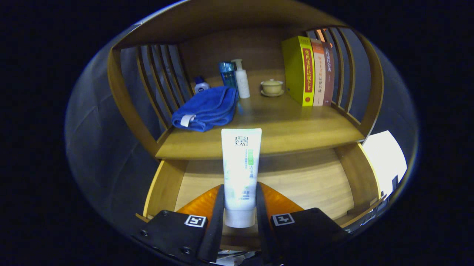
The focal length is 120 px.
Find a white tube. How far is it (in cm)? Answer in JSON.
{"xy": [240, 173], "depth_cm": 11.9}
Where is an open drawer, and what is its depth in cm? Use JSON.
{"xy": [307, 181], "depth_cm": 26.3}
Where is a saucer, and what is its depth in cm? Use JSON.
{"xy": [271, 95], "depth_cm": 40.5}
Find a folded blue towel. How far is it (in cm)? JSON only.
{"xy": [207, 108], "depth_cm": 29.6}
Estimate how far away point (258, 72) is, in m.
0.41
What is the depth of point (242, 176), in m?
0.12
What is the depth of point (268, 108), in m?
0.36
